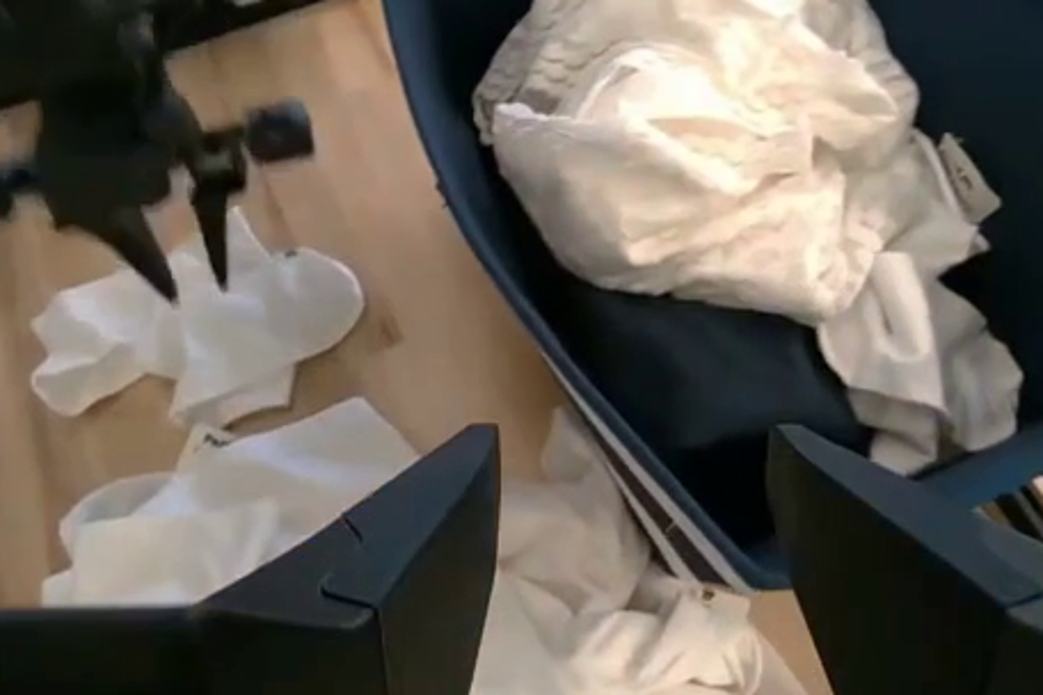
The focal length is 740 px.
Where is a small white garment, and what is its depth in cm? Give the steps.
Location: (227, 339)
Endpoints: (52, 406), (345, 267)
Apparent size = sqrt((345 - 52)**2 + (406 - 267)**2) = 324 px
Real size ~ 22.3 cm
Depth = focal length * real size / apparent size = 740 * 22.3 / 324 = 50.9 cm
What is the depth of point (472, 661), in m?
0.090
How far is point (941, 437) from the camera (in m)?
0.353
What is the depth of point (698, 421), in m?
0.320
